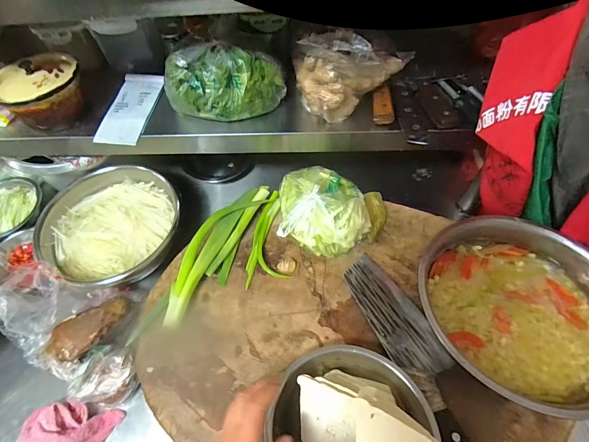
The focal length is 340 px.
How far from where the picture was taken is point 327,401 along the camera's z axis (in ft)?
1.266

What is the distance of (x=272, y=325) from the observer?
1.615ft

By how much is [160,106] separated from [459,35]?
0.558m

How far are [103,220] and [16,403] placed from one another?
33.1 cm

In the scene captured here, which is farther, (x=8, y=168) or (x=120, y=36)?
(x=8, y=168)

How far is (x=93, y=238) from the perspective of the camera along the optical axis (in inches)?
23.63

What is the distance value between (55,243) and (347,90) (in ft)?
1.953

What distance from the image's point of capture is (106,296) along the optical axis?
0.549 metres

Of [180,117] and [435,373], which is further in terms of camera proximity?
[180,117]

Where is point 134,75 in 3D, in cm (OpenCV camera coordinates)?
(-32.6, -29.6, 65.4)

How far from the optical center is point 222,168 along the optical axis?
0.800 metres

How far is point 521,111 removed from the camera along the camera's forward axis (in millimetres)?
444

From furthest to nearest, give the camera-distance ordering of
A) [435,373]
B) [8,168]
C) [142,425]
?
[8,168] → [142,425] → [435,373]

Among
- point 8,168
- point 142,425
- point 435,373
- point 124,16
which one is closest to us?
point 435,373

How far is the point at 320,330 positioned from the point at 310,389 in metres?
0.104

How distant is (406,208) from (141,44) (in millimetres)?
576

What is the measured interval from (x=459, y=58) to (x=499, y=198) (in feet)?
0.950

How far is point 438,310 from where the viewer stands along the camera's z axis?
470 millimetres

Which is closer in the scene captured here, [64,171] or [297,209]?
[297,209]

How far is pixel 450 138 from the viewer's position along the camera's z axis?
81.9 cm

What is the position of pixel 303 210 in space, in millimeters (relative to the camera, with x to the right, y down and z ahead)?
(11, -16, 523)

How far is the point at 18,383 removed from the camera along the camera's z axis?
519 millimetres

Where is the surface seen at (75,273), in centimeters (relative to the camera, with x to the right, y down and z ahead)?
(-39.2, 9.5, 56.5)
